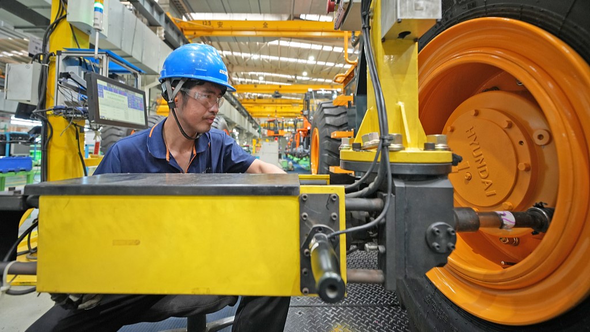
The distance from the camera to the safety glasses is 105 cm.
Measured in 3D, the distance from the blue hard hat at column 196, row 65 to the safety glasses at column 205, row 98 is 11 cm.
Of the spot at column 137, row 254 and the blue hard hat, the one with the larger depth is the blue hard hat.
From the viewpoint of this photo, the spot at column 201, row 239 is 56 cm away.
The z-distance from the camera to the spot at column 301, row 285 is 57 cm.
distance from the spot at column 401, row 161 to the spot at column 201, row 239 is roughly 41 cm
Relative to the camera, the spot at column 401, row 161 sits at a depth of 60 cm.
